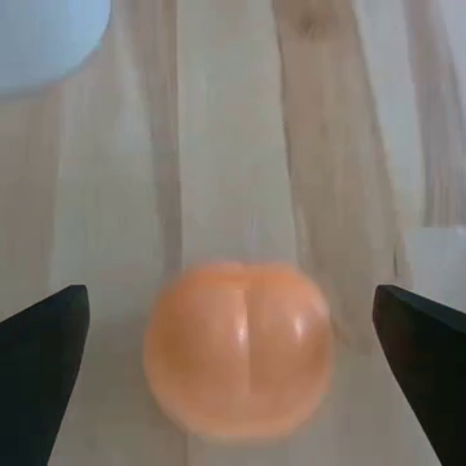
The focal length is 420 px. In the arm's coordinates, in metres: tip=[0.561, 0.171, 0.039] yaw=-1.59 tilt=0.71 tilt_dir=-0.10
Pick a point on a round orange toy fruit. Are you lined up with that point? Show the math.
Round orange toy fruit: at (237, 343)
Going straight down, the gripper lands at: (245, 306)
Error right in the picture ≈ -0.002 m
Error up in the picture ≈ -0.010 m
Picture right, in the arm's axes = (cos(yaw), sin(yaw)) = (cos(-1.59), sin(-1.59)) = (-0.019, -1.000)
Picture up, in the arm's axes = (-sin(yaw), cos(yaw)) = (1.000, -0.019)
Move = error right × picture right + error up × picture up = -0.002 × (-0.019, -1.000) + (-0.010) × (1.000, -0.019) = (-0.010, 0.002) m
Target = tip + move = (0.561, 0.171) + (-0.010, 0.002) = (0.551, 0.173) m
Length of the move = √((-0.010)² + 0.002²) = 0.010 m
Lined up (within 0.02 m)? 0.010 < 0.02, so yes
